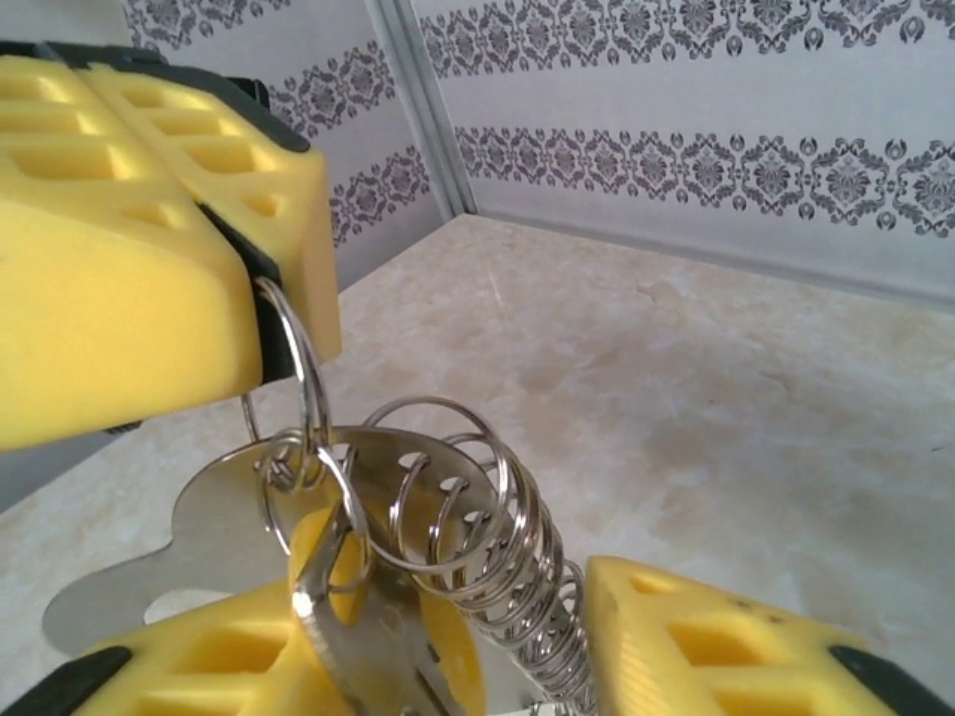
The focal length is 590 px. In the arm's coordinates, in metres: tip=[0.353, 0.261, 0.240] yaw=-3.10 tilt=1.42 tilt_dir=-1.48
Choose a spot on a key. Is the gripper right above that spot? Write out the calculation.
Key: pixel (363, 645)
Spot straight below the gripper: below the picture
Gap right in the picture: about -0.013 m
Gap up in the picture: about -0.015 m, ignoring height (the point only appears above the landing spot because of the viewpoint)
Picture right, in the arm's axes = (cos(yaw), sin(yaw)) = (cos(-3.10), sin(-3.10)) = (-0.999, -0.042)
Picture up, in the arm's axes = (-sin(yaw), cos(yaw)) = (0.042, -0.999)
Move = gap right * picture right + gap up * picture up = -0.013 * (-0.999, -0.042) + (-0.015) * (0.042, -0.999) = (0.012, 0.016) m
Target = tip + move = (0.353, 0.261) + (0.012, 0.016) = (0.365, 0.277) m
Length of the move = sqrt(0.012^2 + 0.016^2) = 0.02000 m
Lined up (within 0.02 m)? 0.02000 >= 0.02, so no
